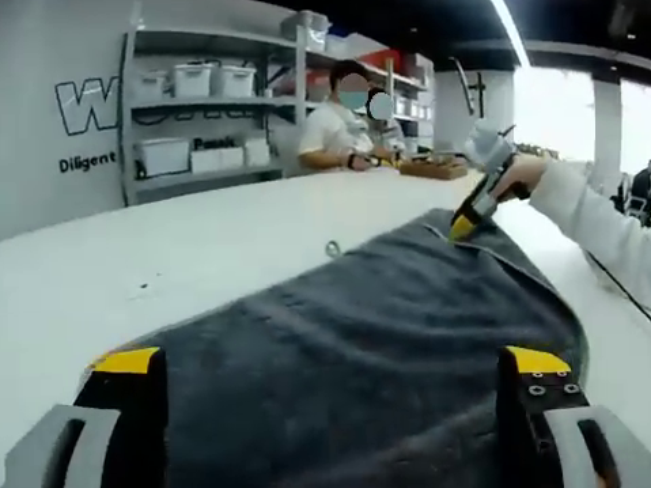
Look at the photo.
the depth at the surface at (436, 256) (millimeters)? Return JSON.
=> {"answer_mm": 391}
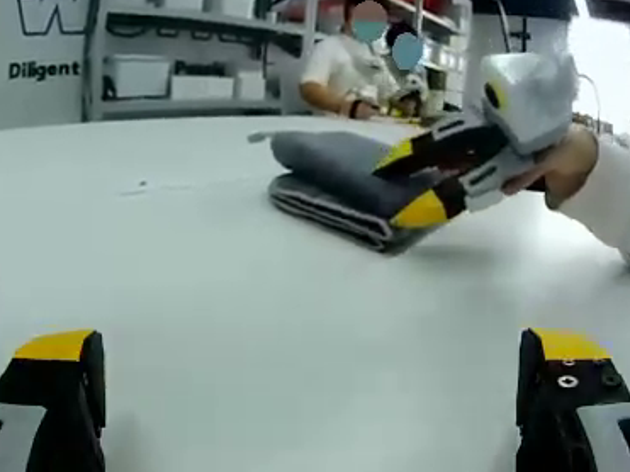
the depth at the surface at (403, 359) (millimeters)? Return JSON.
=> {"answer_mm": 187}
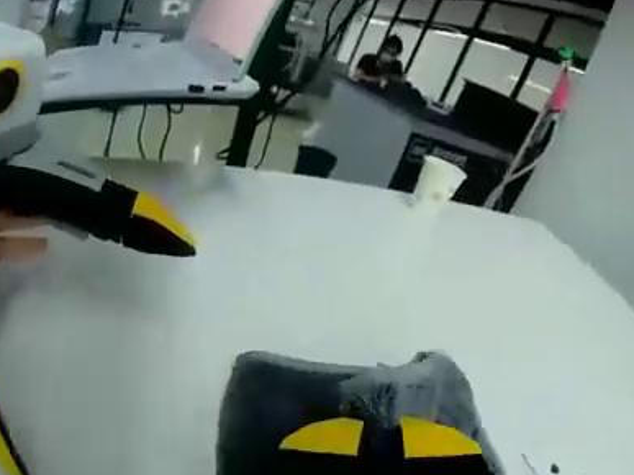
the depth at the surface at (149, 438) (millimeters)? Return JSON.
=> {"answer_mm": 157}
